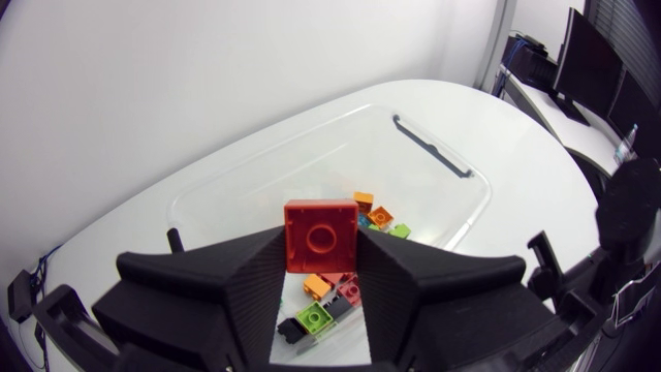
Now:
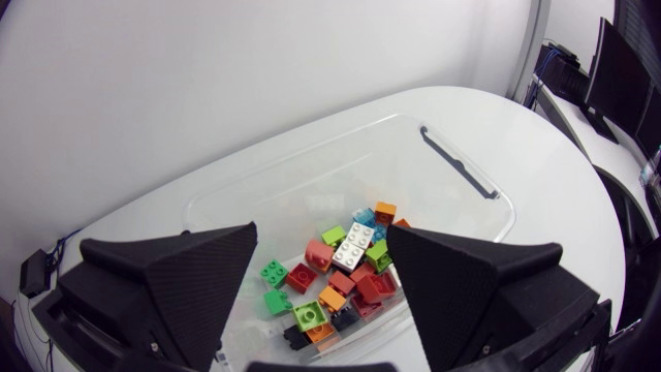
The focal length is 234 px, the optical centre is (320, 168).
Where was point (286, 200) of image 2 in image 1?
[268, 194]
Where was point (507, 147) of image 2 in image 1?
[477, 134]
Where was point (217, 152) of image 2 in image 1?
[191, 155]
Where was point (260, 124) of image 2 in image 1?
[233, 125]
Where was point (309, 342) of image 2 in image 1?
[304, 334]
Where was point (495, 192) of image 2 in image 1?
[469, 171]
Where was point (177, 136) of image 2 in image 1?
[151, 141]
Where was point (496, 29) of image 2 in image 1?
[462, 22]
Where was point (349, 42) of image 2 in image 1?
[318, 40]
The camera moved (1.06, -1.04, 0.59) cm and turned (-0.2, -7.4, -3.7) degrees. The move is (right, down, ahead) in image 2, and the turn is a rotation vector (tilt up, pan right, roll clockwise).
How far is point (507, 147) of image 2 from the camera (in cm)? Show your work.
Match in image 1: (477, 134)
Lens distortion: too large to triangulate
Depth by eye ≈ 46.2 cm
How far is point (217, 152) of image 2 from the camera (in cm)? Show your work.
Match in image 1: (191, 155)
Lens distortion: too large to triangulate
Depth by eye ≈ 49.3 cm
